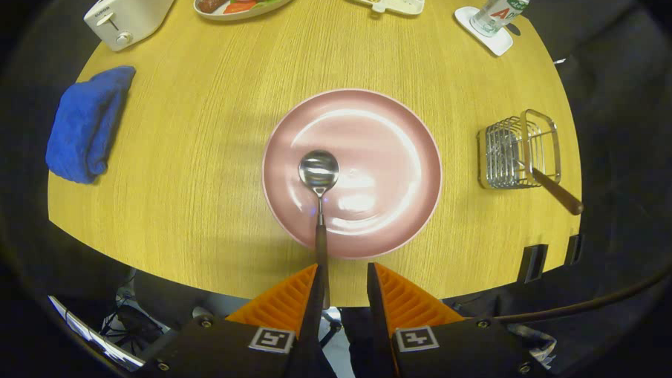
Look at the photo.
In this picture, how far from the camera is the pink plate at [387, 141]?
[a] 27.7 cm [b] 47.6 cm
[a] 27.7 cm
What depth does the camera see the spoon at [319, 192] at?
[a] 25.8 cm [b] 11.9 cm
[a] 25.8 cm
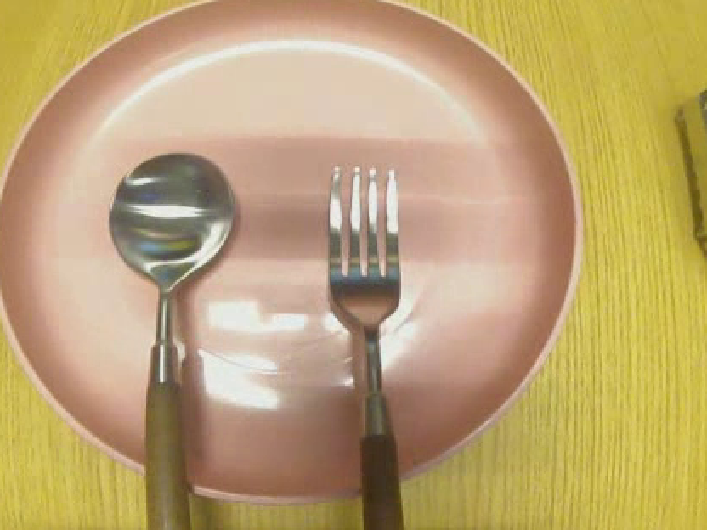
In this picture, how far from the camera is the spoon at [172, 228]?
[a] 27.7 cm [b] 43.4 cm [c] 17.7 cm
[c] 17.7 cm
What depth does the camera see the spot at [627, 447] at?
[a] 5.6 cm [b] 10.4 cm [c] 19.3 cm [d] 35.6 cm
[c] 19.3 cm
